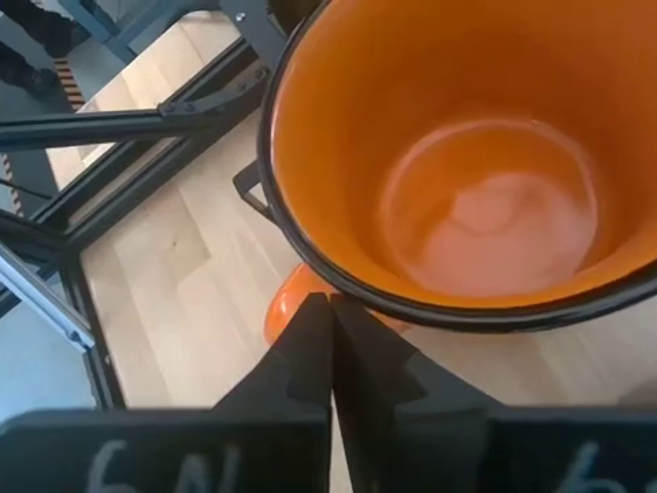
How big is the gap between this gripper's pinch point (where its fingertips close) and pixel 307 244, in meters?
0.020

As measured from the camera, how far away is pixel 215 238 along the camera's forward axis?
0.418 m

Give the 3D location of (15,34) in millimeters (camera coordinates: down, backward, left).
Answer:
(-1179, -2307, 1738)

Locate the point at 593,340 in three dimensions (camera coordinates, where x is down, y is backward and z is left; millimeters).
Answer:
(60, -298, -167)

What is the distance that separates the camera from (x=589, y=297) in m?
0.089

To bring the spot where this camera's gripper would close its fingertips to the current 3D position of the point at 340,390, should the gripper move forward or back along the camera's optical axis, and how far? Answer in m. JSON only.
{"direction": "back", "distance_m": 0.021}

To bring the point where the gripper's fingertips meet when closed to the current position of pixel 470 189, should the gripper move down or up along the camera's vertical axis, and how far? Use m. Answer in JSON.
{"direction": "up", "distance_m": 0.039}

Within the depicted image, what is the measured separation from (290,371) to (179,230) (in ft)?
1.305

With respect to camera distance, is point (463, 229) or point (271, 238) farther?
point (271, 238)

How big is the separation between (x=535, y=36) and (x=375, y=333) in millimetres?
119

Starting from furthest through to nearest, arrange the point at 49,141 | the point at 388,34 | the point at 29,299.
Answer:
the point at 29,299, the point at 49,141, the point at 388,34

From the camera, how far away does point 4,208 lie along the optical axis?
42.9cm

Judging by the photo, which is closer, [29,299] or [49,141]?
[49,141]

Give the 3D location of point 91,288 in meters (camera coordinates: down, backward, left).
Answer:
(0.045, -0.457, 0.255)

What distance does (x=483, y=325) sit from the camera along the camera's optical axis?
9.3cm

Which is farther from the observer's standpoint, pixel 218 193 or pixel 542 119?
pixel 218 193

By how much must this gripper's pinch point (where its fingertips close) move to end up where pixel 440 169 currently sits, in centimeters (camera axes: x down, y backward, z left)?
(-4.7, -6.1, -4.1)

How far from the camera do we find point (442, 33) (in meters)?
0.150

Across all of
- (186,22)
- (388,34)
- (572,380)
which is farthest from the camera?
(186,22)

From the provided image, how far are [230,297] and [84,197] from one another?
23.1 cm

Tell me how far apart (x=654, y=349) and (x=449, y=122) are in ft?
0.719

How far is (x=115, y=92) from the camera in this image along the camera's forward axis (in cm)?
54.4

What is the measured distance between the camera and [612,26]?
0.450 ft

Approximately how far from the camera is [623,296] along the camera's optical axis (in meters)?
0.088

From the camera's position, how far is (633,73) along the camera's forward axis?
13.5 cm

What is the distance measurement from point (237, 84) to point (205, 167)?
9.0cm

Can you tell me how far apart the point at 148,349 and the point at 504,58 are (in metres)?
0.377
